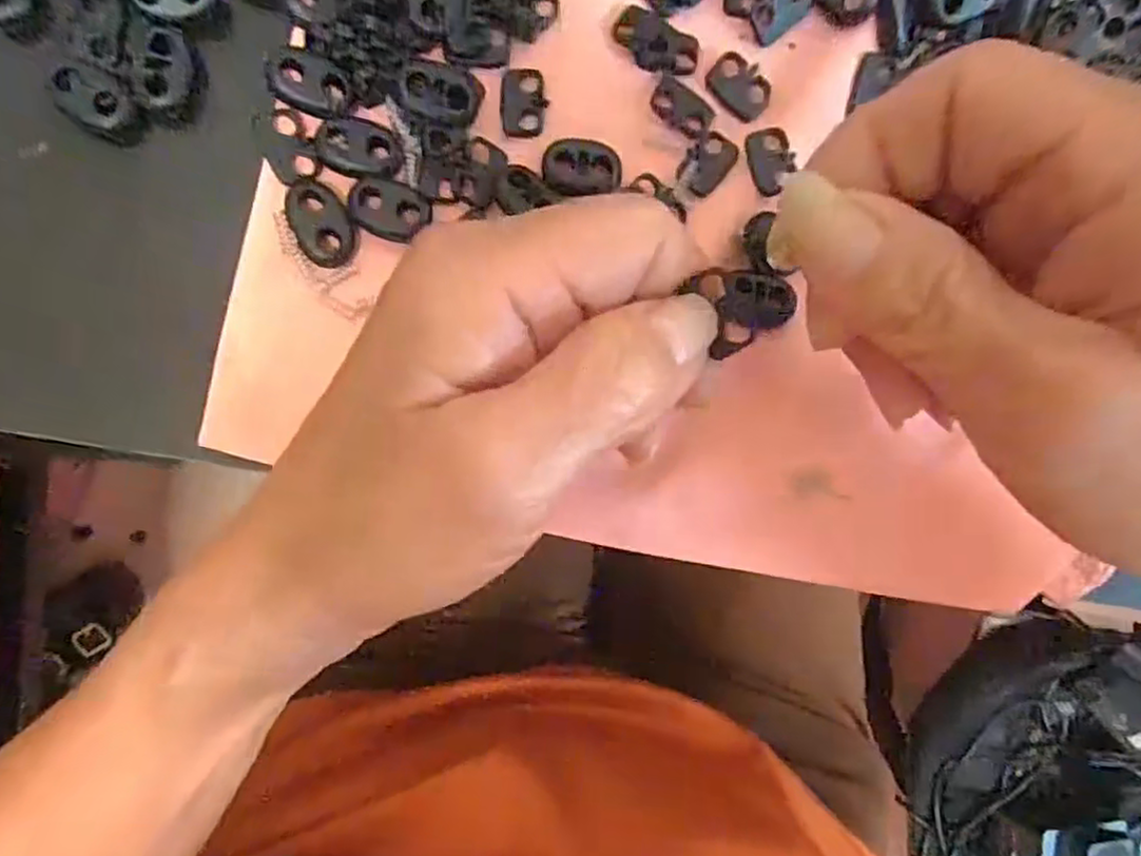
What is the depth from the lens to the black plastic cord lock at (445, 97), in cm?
18.8
